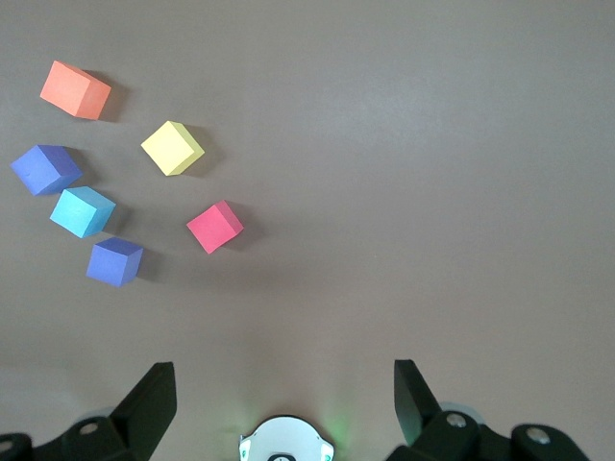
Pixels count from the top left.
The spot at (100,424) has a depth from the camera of 10.5 cm.
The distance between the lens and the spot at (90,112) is 60.5 cm.
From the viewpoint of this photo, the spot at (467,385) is 71.1 cm away.
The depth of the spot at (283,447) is 67.4 cm.
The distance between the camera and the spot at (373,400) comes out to 72.6 cm.
